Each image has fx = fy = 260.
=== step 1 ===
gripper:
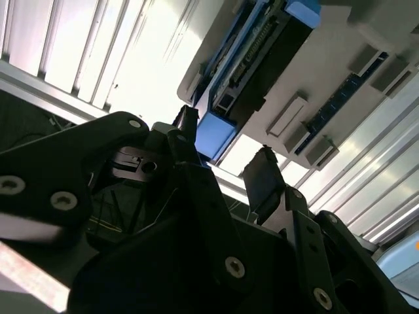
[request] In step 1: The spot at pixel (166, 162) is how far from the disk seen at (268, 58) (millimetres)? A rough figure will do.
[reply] I get 78 millimetres.
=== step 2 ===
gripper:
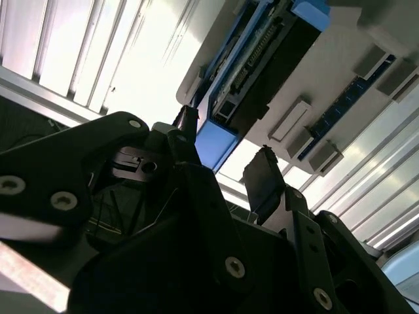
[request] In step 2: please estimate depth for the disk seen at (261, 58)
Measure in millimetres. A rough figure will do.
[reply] It's roughly 125 millimetres from the lens.
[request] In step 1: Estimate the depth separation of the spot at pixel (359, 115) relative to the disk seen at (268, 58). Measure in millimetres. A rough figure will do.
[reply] 172 millimetres behind.
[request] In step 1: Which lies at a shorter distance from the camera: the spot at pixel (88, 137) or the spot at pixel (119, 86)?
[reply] The spot at pixel (88, 137) is closest.
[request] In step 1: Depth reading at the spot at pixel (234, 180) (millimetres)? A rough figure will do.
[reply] About 373 millimetres.
